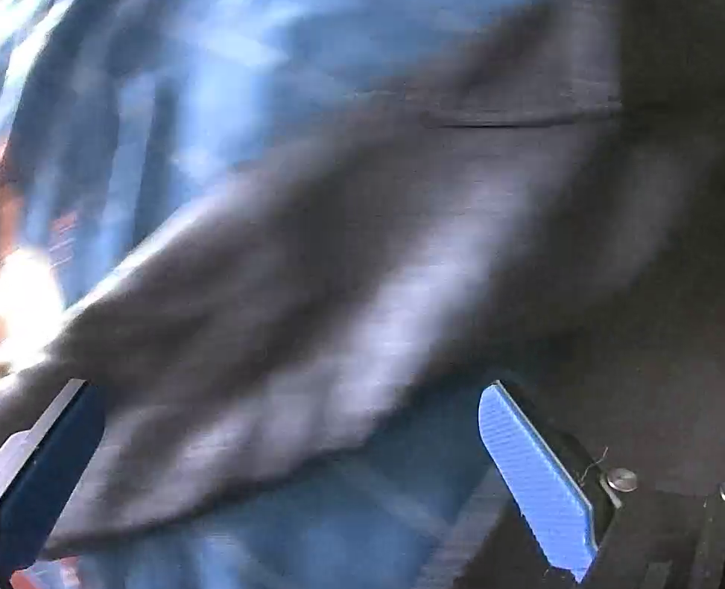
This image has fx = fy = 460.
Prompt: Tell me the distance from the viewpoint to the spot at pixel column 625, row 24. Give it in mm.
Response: 146mm

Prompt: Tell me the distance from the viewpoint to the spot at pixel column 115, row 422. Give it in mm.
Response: 167mm

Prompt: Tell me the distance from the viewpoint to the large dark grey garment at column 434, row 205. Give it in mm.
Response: 157mm

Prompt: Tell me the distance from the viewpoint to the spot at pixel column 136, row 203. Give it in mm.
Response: 187mm

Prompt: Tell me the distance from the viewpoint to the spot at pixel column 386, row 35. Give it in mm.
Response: 172mm

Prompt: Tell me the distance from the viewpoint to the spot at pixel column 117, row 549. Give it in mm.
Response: 164mm

